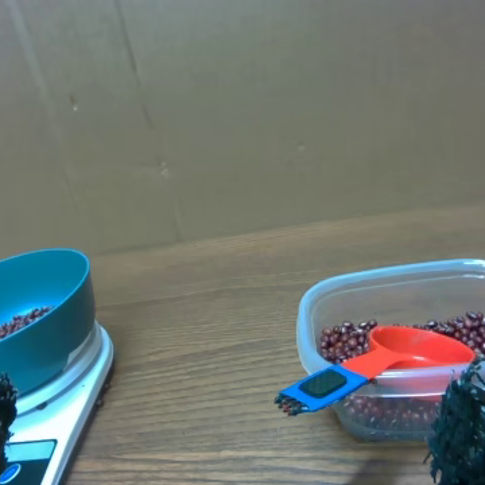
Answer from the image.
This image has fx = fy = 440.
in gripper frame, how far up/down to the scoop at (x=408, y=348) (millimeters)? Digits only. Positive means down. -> 109
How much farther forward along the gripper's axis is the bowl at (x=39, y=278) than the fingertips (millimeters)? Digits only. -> 316
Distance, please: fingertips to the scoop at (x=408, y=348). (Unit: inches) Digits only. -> 8.8
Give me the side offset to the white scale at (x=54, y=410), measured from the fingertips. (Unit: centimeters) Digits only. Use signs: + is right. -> -14.1
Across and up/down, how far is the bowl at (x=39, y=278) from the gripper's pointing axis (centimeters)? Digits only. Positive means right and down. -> (-19.6, 14.8)
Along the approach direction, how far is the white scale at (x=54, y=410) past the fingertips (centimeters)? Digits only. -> 18.7
